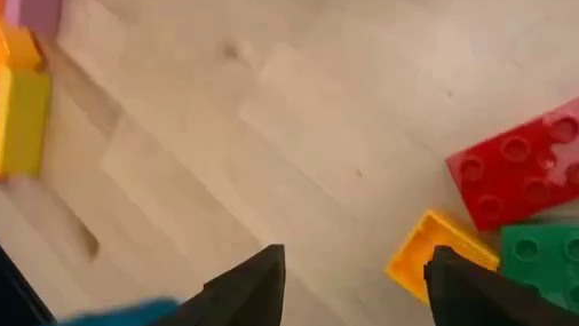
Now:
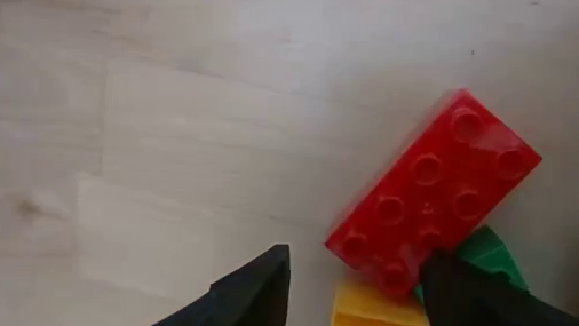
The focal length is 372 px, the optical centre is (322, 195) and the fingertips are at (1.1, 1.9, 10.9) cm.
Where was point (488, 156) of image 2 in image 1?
out of view
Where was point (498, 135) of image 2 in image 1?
out of view
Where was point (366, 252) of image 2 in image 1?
[476, 177]
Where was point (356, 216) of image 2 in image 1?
[484, 144]
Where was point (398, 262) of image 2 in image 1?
[499, 195]
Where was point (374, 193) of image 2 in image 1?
[509, 132]
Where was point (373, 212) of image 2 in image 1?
[501, 145]
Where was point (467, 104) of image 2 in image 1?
out of view
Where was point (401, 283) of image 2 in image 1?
[492, 212]
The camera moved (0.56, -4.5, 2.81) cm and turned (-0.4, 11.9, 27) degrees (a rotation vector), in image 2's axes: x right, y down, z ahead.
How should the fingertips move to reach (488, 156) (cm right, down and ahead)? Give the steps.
Match in image 1: out of view, so can't triangulate
Depth by eye ~ 10.7 cm
Right of the camera = (x - centre x) * depth / focal length = (488 - 322) * 10.7 / 372 = 4.8 cm
Down from the camera = (y - centre y) * depth / focal length = (156 - 195) * 10.7 / 372 = -1.1 cm
From the fingertips = (right, down, depth) - fingertips = (4.8, -1.1, 10.7) - (1.1, 1.9, 10.9) = (3.7, -3.0, -0.2) cm
Between the fingers? no
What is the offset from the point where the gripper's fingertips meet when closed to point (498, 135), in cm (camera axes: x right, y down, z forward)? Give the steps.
Match in image 1: out of view, so can't triangulate
Depth by eye ~ 10.5 cm
Right of the camera = (x - centre x) * depth / focal length = (498 - 322) * 10.5 / 372 = 5.0 cm
Down from the camera = (y - centre y) * depth / focal length = (135 - 195) * 10.5 / 372 = -1.7 cm
From the fingertips = (right, down, depth) - fingertips = (5.0, -1.7, 10.5) - (1.1, 1.9, 10.9) = (3.9, -3.6, -0.4) cm
Between the fingers? no
